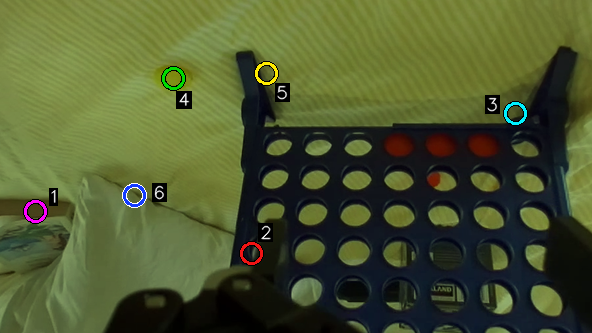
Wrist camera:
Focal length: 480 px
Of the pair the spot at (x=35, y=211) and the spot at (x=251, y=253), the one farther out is the spot at (x=35, y=211).
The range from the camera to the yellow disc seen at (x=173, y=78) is 43.5cm.
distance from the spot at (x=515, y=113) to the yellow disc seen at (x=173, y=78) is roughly 30.9cm
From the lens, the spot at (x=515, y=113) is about 42.7cm away.
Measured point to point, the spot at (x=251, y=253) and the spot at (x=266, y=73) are 15.6cm apart.
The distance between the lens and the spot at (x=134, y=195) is 62.6cm.
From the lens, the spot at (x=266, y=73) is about 42.6cm away.
